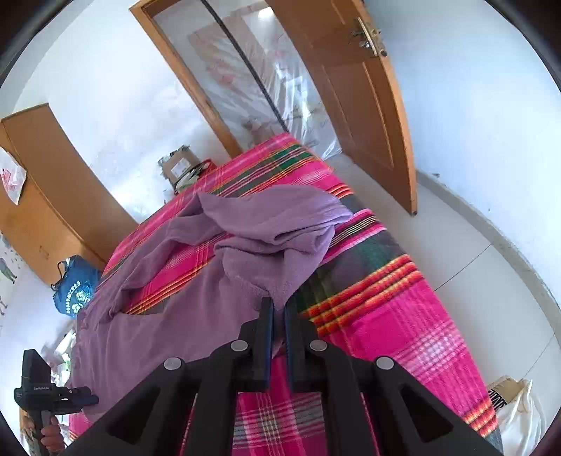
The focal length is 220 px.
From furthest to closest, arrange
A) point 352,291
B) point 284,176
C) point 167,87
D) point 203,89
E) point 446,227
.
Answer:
point 203,89 → point 167,87 → point 446,227 → point 284,176 → point 352,291

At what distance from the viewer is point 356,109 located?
974 mm

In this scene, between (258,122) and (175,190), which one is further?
(258,122)

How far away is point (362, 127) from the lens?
103.8 cm

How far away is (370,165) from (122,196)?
1.814m

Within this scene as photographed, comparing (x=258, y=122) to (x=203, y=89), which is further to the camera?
(x=258, y=122)

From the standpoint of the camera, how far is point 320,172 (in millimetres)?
319

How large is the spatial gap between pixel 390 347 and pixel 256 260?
0.137 metres

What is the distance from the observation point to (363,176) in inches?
54.16

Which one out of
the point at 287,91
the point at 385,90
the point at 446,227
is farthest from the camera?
the point at 287,91

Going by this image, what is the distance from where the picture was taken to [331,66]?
856 mm

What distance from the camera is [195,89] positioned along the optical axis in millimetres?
1020

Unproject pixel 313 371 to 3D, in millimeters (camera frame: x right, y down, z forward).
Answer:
(13, 46, 69)

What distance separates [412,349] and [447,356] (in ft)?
0.095

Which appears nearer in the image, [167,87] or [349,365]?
[349,365]

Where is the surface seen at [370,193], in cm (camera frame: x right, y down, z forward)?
(57.6, -33.1, 124.3)

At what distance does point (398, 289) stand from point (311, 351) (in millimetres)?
113

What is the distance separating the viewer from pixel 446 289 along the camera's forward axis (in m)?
0.668

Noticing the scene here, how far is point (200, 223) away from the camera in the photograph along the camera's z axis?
345 millimetres

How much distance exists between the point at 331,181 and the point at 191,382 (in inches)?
11.28

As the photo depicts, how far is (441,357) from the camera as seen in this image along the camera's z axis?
0.329 ft

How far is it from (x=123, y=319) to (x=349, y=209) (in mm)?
401

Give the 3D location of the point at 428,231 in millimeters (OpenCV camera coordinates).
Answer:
(738, -71, 874)
